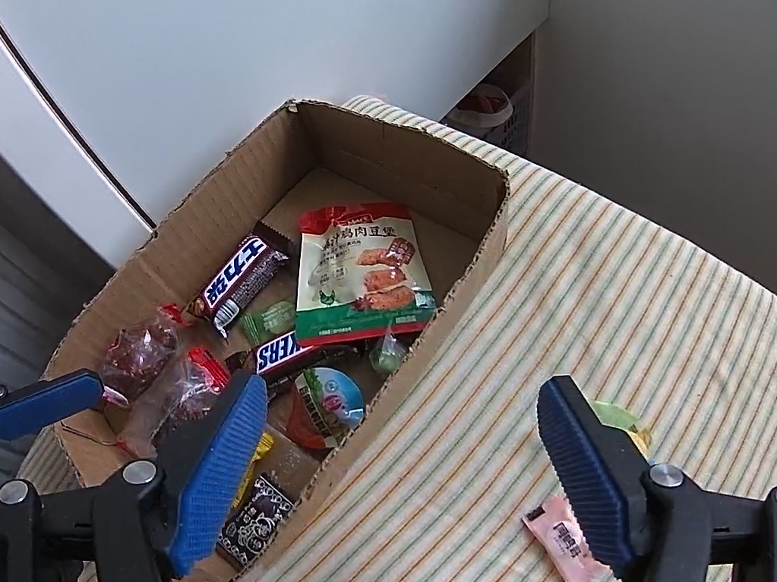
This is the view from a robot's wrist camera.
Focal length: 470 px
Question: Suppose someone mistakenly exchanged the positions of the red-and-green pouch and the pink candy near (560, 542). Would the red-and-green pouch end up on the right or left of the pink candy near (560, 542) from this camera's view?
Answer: Right

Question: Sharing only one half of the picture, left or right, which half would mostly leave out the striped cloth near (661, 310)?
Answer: Left

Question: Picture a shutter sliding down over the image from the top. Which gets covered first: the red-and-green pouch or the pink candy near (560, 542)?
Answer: The red-and-green pouch

